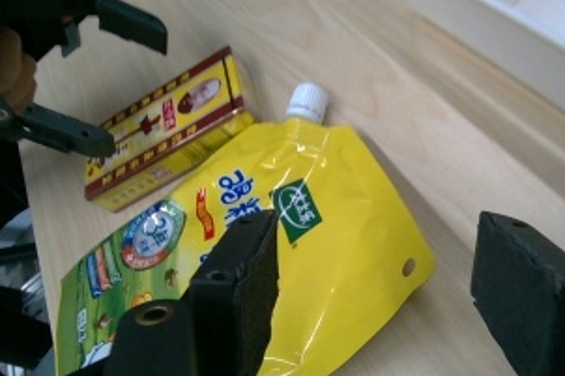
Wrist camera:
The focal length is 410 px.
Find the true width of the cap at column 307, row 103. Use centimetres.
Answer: 1.8 centimetres.
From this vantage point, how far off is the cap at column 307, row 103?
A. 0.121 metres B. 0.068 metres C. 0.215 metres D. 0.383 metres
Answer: C.
